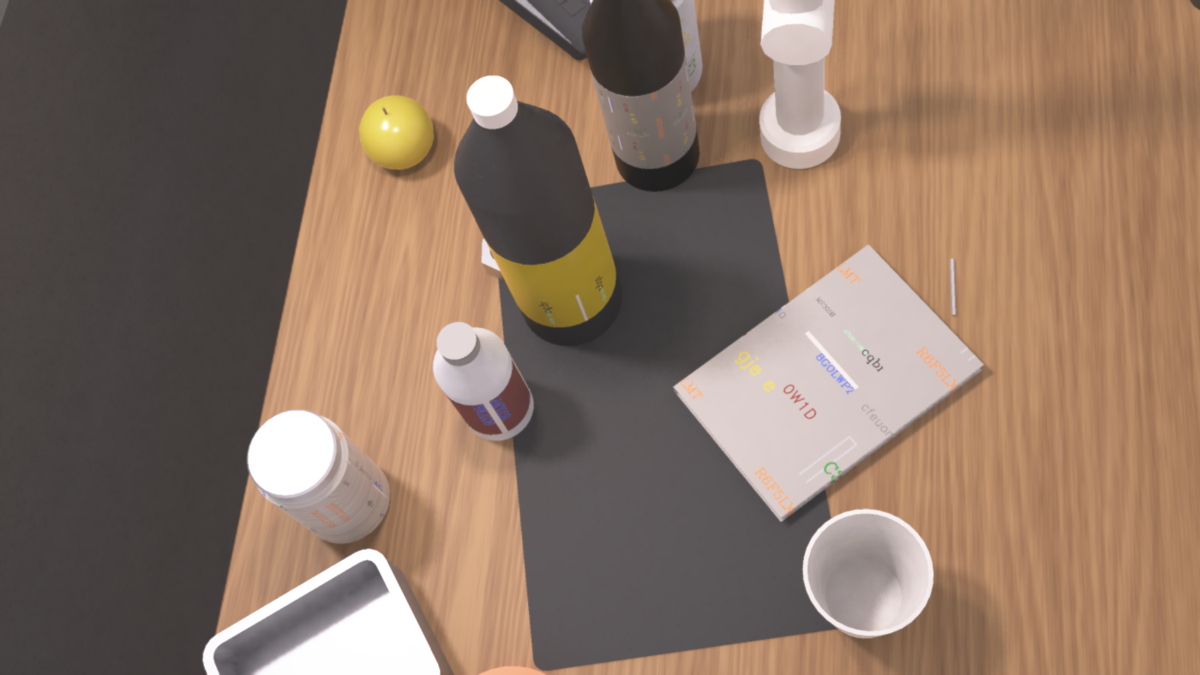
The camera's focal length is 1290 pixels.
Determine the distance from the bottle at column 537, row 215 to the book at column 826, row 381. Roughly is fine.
0.29 metres
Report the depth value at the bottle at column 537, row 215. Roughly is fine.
0.89 metres
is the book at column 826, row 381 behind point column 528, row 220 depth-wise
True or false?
True
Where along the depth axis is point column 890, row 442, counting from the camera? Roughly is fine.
1.02 metres
